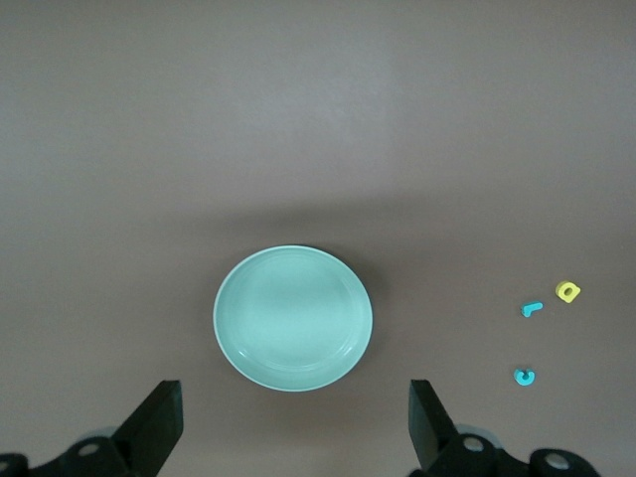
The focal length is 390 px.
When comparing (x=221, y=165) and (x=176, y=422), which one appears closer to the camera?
(x=176, y=422)

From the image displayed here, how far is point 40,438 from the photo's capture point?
551 mm

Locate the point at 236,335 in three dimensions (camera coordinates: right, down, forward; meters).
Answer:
(-0.110, 0.120, 0.500)

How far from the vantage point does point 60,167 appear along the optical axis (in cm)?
46.0

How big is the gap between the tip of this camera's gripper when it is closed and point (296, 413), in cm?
42.1

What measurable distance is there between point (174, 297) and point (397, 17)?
0.43m

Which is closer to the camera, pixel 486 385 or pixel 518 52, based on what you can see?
pixel 518 52

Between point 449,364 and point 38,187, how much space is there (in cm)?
57.5

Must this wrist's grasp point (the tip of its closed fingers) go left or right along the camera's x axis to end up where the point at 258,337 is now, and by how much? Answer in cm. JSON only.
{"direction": "left", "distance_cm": 7.2}

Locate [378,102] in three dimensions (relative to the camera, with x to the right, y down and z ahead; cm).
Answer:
(6.6, -16.2, 44.6)

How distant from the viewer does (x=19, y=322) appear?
50.7 centimetres

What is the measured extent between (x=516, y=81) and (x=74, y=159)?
0.53 metres

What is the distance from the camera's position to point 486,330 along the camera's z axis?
0.52 m

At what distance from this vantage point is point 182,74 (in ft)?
1.43

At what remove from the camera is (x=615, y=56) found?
436 mm

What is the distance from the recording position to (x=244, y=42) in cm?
42.9

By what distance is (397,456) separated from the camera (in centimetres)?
56.4

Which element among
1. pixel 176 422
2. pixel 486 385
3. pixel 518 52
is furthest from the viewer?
pixel 486 385

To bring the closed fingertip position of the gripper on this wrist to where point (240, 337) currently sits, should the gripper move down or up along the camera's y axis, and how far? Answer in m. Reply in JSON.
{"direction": "down", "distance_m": 0.061}

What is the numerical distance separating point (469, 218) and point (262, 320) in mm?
294

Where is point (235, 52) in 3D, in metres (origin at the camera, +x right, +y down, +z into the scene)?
(-0.097, -0.215, 0.431)

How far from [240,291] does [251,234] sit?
0.07 metres

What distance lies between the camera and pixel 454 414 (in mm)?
547

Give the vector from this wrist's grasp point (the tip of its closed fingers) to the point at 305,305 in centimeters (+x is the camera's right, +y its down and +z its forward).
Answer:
(-1.0, 1.9, 33.5)

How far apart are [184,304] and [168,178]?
16.4 cm

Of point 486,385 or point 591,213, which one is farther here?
point 486,385

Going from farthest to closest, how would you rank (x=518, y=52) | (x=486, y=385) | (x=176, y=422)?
(x=486, y=385) > (x=518, y=52) > (x=176, y=422)
